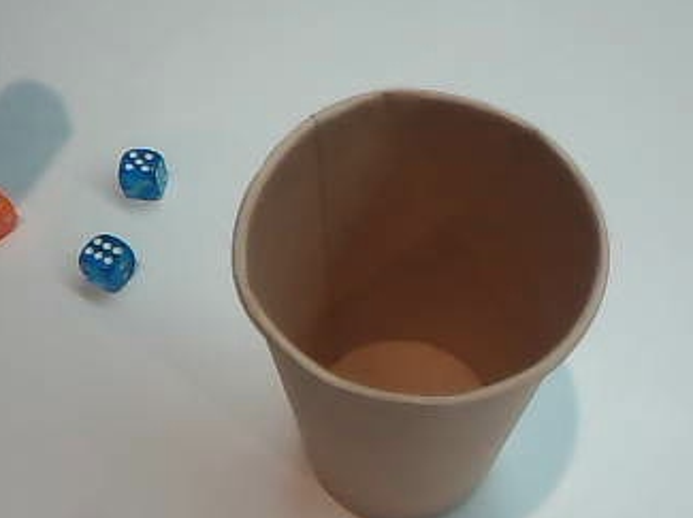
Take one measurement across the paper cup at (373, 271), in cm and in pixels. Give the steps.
Physical span ≈ 7.1 cm
Endpoints: (248, 185), (539, 386)
Span in the image = √((539 − 248)² + (386 − 185)²) = 354 px
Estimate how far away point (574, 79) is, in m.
0.354
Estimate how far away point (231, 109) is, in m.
0.336
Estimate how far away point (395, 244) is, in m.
0.249
